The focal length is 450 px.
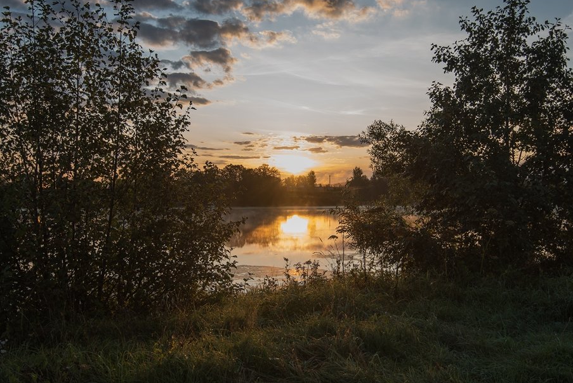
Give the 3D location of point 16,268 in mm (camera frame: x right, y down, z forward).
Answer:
(-3570, 1026, 5980)

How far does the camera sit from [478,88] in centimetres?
891

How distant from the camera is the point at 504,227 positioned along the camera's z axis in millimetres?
7963

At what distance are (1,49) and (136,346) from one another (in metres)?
4.51

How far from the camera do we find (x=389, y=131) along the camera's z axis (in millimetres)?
10962

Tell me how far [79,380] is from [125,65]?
467 centimetres

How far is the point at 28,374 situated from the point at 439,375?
11.8ft

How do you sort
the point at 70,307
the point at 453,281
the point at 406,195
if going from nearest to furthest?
the point at 70,307
the point at 453,281
the point at 406,195

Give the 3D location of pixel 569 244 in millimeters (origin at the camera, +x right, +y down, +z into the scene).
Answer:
(5397, 1008, 8589)

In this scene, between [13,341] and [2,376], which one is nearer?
[2,376]

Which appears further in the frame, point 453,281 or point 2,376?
point 453,281

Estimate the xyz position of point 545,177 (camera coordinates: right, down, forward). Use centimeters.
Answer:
(491, -26, 856)

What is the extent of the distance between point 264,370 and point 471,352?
2298 millimetres

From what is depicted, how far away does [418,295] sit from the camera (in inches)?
283

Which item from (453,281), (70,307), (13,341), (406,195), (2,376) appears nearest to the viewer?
(2,376)

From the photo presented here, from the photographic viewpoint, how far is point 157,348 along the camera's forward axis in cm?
441

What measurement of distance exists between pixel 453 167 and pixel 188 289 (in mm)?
5372

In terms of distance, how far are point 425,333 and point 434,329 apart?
0.25 m

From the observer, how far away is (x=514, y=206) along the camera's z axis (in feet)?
25.7

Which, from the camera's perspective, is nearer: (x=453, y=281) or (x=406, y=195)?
(x=453, y=281)

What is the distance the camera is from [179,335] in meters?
5.25

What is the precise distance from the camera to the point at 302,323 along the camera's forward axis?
5528 millimetres

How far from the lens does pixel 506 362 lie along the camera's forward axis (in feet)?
14.5
